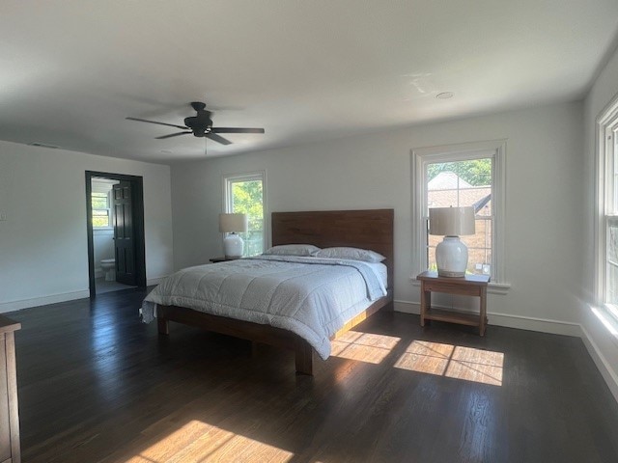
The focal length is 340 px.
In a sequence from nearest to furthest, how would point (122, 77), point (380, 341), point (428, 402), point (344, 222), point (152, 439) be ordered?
point (152, 439) → point (428, 402) → point (122, 77) → point (380, 341) → point (344, 222)

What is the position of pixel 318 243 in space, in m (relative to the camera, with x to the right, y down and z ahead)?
(0.13, 0.17, 4.83)

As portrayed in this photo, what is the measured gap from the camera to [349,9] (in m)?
1.84

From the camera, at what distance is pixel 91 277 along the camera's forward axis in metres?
5.50

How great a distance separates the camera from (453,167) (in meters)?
4.02

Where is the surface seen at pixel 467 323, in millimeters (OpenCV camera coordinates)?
(1612, 936, 3461)

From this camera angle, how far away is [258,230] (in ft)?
18.9

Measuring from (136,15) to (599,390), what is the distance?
12.1 feet

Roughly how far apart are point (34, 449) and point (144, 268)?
15.9 feet

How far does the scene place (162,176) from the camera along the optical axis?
6.62 m

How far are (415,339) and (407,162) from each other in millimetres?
2117

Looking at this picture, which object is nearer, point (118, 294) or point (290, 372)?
point (290, 372)

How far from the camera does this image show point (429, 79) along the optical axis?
277 centimetres

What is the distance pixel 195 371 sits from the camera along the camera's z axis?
8.84 feet

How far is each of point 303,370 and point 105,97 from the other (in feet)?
9.53

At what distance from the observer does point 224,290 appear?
3006 millimetres

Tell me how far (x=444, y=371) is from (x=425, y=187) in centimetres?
229

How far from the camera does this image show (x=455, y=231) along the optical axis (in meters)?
3.49

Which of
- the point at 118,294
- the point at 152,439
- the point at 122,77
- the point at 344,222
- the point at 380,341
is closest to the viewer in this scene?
the point at 152,439

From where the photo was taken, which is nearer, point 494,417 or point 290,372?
point 494,417

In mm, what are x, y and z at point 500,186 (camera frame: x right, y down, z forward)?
(2071, -485, 3684)

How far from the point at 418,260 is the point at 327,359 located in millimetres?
1968

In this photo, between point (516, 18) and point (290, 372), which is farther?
point (290, 372)
